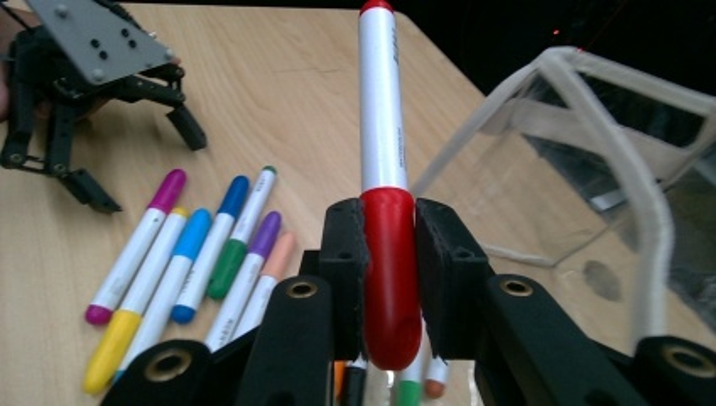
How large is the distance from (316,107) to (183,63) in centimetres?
15.8

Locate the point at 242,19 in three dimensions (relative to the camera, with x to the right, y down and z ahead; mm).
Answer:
(-159, -254, 505)

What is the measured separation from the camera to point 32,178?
28.5 cm

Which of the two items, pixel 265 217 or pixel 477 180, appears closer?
pixel 265 217

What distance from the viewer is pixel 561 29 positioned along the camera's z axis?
5.647ft

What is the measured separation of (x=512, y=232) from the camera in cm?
40.6

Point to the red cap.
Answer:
[387, 195]

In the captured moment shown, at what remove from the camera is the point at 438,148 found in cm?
45.8

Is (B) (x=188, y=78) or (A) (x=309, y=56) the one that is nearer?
(B) (x=188, y=78)

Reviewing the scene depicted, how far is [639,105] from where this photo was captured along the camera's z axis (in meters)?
0.261

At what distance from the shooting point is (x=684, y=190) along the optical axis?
0.866 feet

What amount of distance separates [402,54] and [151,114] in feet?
1.245

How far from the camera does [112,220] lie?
28.4 cm

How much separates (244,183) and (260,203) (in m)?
0.024

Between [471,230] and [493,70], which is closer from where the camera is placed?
[471,230]

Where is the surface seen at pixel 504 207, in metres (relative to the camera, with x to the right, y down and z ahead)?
(0.171, 0.005, 0.427)

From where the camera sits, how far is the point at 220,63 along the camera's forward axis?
1.430ft

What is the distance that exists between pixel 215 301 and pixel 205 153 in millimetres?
150
